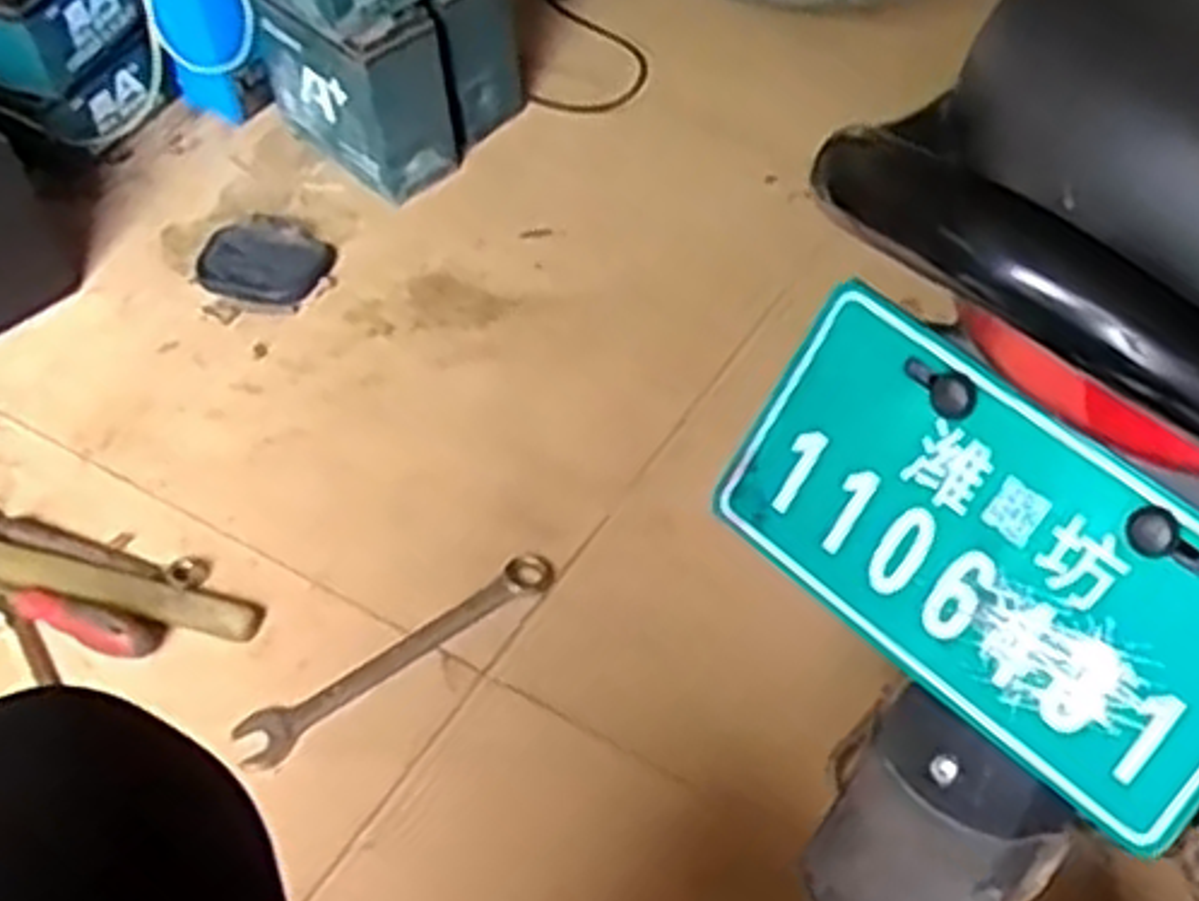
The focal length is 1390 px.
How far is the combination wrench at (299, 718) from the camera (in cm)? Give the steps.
Edge pixels: (239, 760), (547, 558)
Real span parallel to the image plane ~ 25.5 cm
Apparent span = sqrt((547 - 239)**2 + (760 - 558)**2) = 368 px
Distance from the camera = focal length * real span / apparent span = 1390 * 25.5 / 368 = 96.3 cm
